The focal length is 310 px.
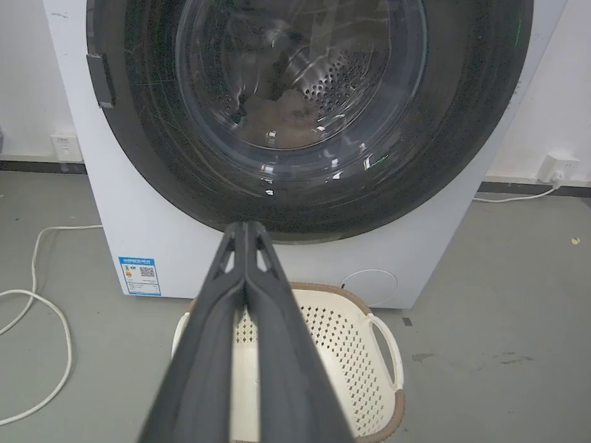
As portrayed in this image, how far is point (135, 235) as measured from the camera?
1.720ft

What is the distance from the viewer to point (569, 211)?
3.840 feet

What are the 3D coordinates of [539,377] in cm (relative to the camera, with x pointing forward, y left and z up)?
(65.1, -46.9, -30.2)

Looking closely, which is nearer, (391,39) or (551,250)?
(391,39)

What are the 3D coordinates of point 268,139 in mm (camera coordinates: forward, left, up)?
(479, 43, 128)

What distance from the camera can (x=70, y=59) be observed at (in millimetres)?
344

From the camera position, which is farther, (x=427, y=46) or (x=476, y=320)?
(x=476, y=320)

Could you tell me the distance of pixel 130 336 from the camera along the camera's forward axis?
581 mm

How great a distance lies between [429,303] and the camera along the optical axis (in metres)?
0.77

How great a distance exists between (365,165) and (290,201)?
0.389ft

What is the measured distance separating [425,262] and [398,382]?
0.838 ft

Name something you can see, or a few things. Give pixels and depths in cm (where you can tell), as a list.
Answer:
- white washing machine [150, 227]: 51.5 cm
- cream perforated basket [385, 347]

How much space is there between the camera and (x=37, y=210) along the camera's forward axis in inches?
33.20

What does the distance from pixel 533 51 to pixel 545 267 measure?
73.0cm

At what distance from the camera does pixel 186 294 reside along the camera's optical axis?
2.064 feet

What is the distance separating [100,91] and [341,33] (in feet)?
1.03

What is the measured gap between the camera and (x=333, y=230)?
49.2cm

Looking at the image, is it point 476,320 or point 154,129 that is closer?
point 154,129
